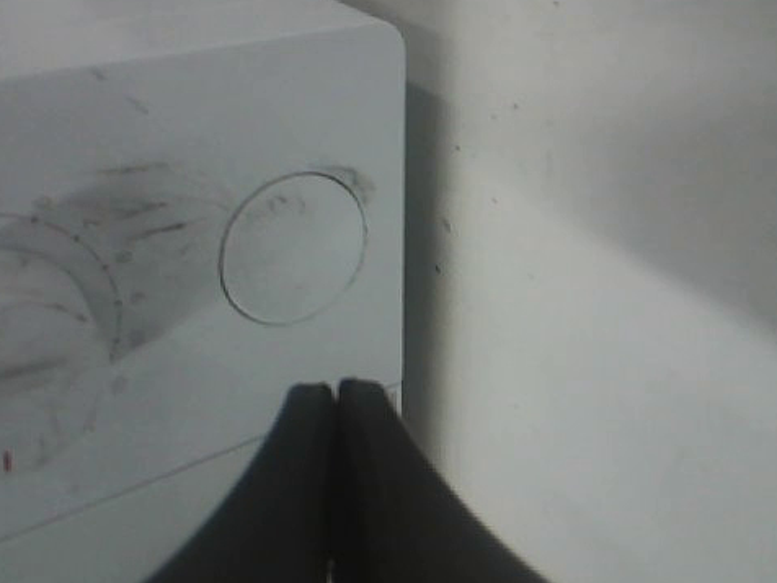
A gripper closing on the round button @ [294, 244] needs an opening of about 3.4 cm.
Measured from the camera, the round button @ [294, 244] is 17.5 cm away.
